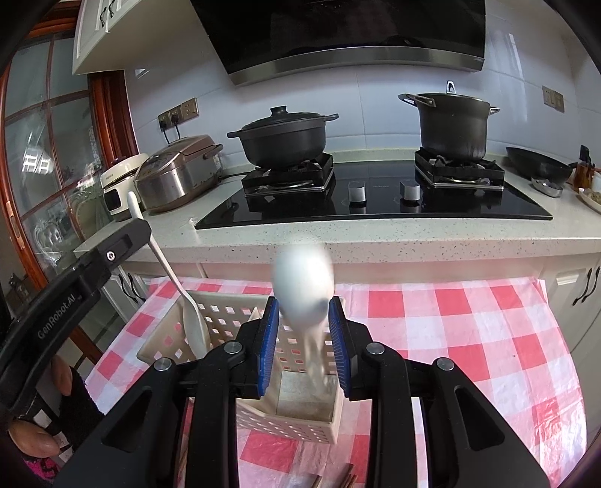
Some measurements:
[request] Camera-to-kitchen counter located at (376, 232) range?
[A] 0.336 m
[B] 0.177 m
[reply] A
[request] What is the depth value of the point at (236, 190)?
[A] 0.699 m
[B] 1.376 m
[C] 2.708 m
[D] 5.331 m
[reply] A
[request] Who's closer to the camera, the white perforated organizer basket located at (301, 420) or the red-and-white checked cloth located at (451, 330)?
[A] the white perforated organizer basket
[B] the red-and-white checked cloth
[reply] A
